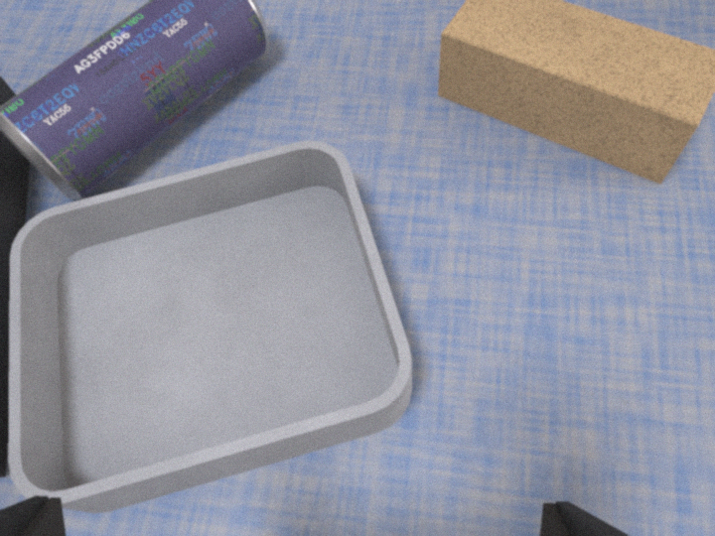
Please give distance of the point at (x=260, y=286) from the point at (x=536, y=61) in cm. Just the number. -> 16.0
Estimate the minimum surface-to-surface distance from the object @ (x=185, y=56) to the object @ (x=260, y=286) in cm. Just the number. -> 1.6
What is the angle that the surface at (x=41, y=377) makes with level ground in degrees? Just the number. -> 90
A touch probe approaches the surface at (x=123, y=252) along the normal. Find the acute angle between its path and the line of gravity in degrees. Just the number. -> 0
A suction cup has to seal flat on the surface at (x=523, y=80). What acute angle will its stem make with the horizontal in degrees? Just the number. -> 0
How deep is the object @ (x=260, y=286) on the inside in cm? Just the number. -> 2.9
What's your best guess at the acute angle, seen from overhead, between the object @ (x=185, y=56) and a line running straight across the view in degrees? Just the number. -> 47
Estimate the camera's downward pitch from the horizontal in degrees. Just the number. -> 63
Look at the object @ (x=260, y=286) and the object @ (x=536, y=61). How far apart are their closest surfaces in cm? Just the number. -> 7.6
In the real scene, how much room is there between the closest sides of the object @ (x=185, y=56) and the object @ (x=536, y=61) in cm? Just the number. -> 9.3
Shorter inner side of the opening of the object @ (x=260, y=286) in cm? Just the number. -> 11.8
